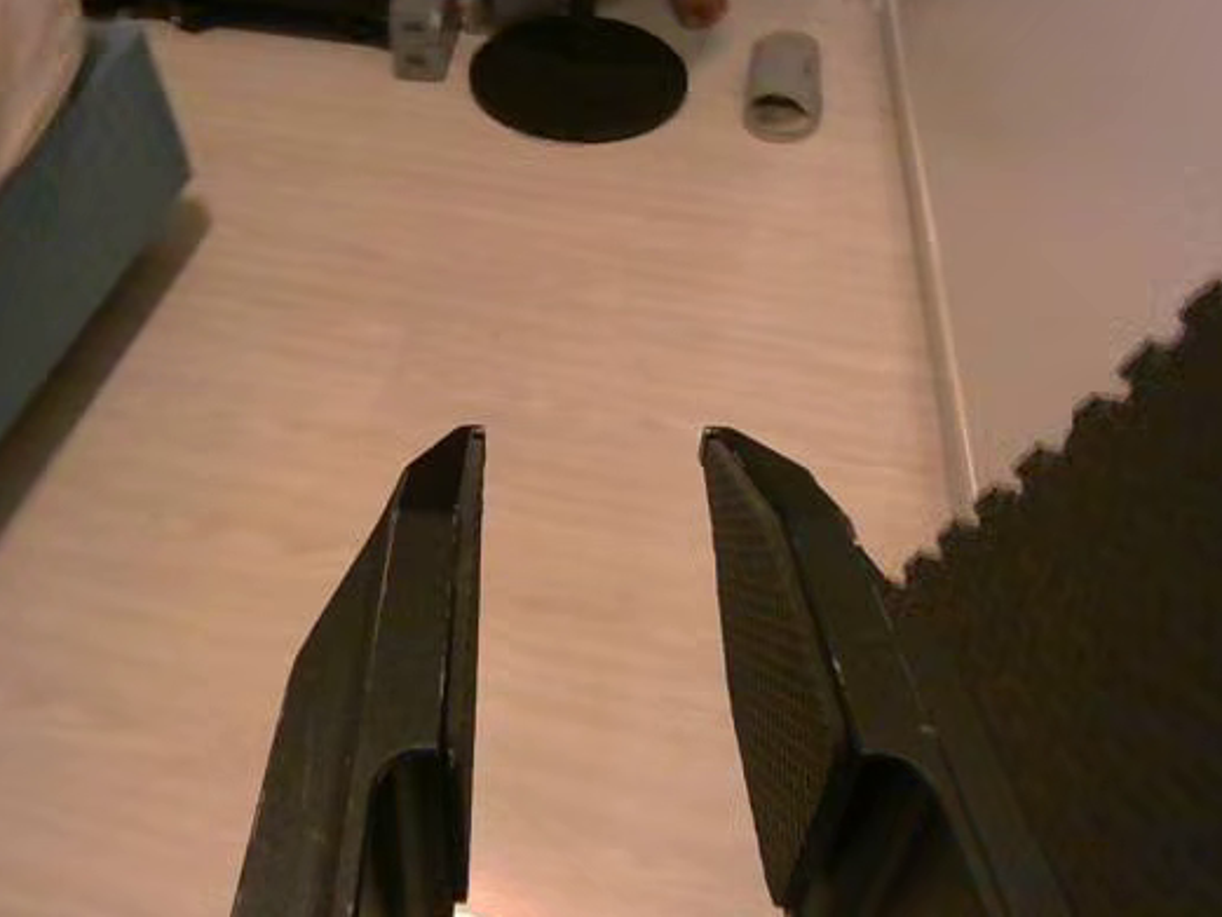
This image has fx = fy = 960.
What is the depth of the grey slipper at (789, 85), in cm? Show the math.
Physical span ≈ 10.5 cm
Edge pixels: (747, 85), (819, 85)
Span in pixels = 819 − 747 = 72 px
Depth = focal length × physical span / span in pixels = 960 × 10.5 / 72 = 140.0 cm
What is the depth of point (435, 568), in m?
0.080
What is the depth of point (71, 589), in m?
0.880
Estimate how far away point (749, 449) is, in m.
0.102
